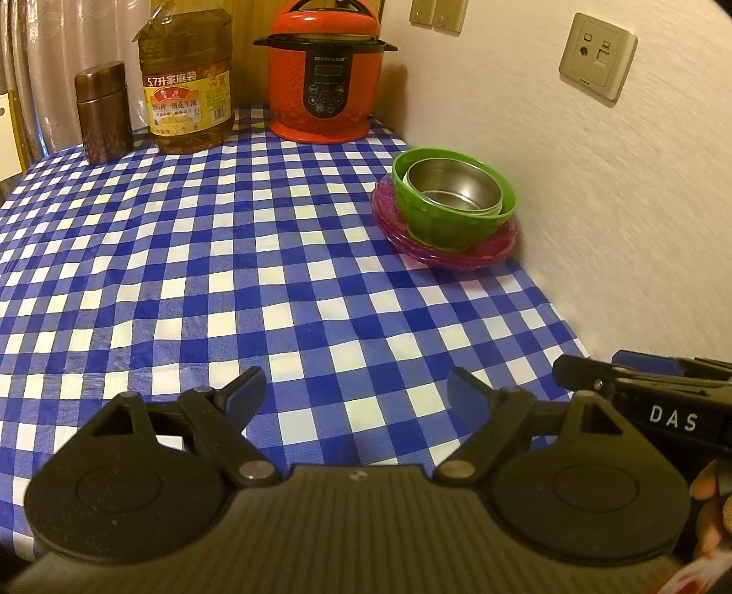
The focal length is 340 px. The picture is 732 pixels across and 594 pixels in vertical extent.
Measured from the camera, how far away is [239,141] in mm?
592

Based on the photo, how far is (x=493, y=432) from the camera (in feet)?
0.234

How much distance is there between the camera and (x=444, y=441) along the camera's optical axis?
0.260 meters

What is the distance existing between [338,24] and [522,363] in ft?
1.895

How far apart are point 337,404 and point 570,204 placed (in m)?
0.339

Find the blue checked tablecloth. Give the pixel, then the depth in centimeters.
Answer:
(206, 274), 35.5 centimeters

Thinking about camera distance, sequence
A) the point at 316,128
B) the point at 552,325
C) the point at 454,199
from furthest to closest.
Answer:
the point at 316,128 > the point at 454,199 > the point at 552,325

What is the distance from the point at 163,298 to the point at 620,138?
0.514 metres

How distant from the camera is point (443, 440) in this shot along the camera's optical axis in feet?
0.853

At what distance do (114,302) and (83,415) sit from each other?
0.446 ft

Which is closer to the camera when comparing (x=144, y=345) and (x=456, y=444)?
(x=456, y=444)

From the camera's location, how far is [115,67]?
0.412 meters

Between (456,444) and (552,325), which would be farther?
(552,325)

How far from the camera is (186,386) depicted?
0.863 ft

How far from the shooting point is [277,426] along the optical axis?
0.253 m

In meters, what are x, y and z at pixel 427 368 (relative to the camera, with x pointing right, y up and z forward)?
(0.064, -0.074, 0.308)

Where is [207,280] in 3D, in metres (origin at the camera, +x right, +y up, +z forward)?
(-0.165, 0.009, 0.350)

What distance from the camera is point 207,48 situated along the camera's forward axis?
0.424 m
